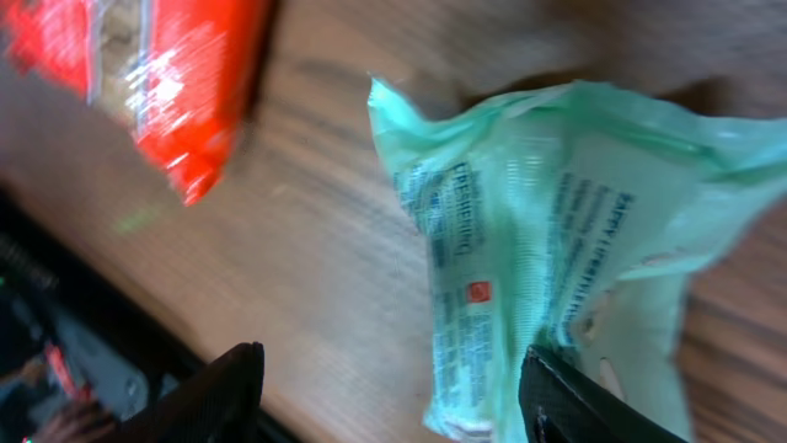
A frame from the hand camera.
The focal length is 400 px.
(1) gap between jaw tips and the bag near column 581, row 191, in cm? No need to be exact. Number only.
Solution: 6
